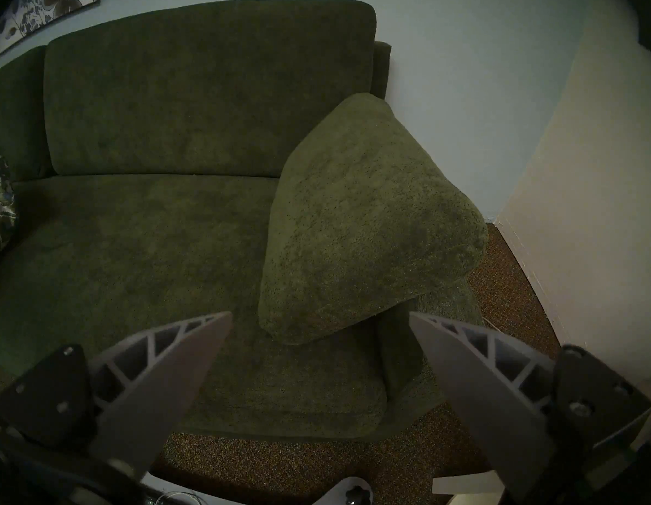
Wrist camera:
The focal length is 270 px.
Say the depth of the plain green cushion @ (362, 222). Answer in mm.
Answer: 280 mm.
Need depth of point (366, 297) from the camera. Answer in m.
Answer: 0.29 m.
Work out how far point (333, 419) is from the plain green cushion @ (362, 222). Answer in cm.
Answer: 29 cm.
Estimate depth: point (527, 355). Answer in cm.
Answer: 6 cm.
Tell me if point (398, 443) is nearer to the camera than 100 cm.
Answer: Yes.
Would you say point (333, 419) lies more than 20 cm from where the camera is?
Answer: Yes.
